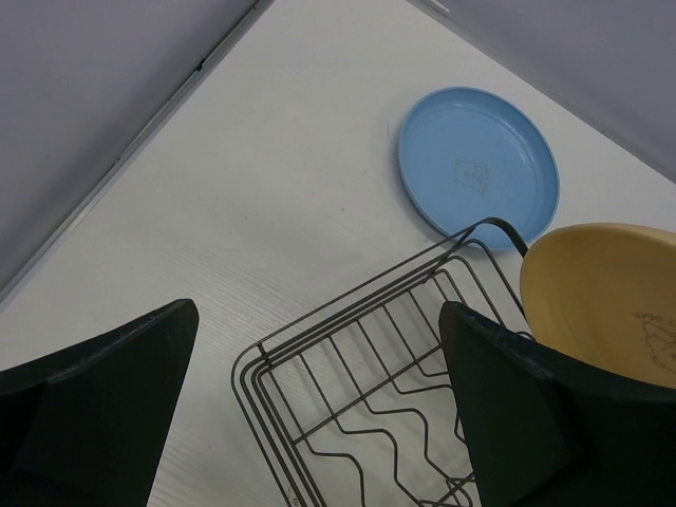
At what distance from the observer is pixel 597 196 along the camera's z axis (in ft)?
1.699

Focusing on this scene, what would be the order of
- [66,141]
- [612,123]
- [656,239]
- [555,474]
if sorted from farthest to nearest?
[612,123] > [66,141] > [656,239] > [555,474]

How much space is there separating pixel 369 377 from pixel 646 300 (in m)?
0.225

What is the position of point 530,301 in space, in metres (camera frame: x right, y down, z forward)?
(0.147, 0.031, 0.307)

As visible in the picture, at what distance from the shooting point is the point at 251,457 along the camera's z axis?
13.43 inches

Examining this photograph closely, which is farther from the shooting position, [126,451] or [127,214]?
[127,214]

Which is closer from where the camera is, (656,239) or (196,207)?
(656,239)

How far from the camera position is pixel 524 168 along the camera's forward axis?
491 mm

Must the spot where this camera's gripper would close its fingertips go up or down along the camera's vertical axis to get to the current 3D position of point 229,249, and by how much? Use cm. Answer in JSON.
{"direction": "up", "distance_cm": 2.7}

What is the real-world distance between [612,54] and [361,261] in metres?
0.418

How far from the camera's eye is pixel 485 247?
0.437 m

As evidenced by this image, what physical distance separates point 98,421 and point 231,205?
328 mm

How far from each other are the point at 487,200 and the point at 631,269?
238mm

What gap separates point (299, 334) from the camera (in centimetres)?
38.0

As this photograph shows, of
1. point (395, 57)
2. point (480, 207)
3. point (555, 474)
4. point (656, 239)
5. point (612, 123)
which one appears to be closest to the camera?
point (555, 474)

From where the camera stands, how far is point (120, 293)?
0.354 meters

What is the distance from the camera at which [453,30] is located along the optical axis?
54.5 cm

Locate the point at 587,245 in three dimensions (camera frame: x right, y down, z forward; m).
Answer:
(0.158, -0.009, 0.254)

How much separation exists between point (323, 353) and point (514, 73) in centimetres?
45.3

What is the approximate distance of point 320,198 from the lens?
42.4 cm

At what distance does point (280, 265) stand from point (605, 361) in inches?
10.76

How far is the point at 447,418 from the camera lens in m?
0.390

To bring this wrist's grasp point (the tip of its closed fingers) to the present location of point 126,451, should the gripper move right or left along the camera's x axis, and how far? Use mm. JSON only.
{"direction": "left", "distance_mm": 45}

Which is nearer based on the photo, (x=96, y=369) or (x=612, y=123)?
(x=96, y=369)

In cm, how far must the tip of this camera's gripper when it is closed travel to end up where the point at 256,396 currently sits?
23.8

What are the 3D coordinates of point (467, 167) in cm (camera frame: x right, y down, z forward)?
(15.5, -10.7, 47.6)

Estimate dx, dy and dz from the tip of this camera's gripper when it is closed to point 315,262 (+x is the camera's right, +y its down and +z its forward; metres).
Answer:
(-0.012, -0.015, 0.254)
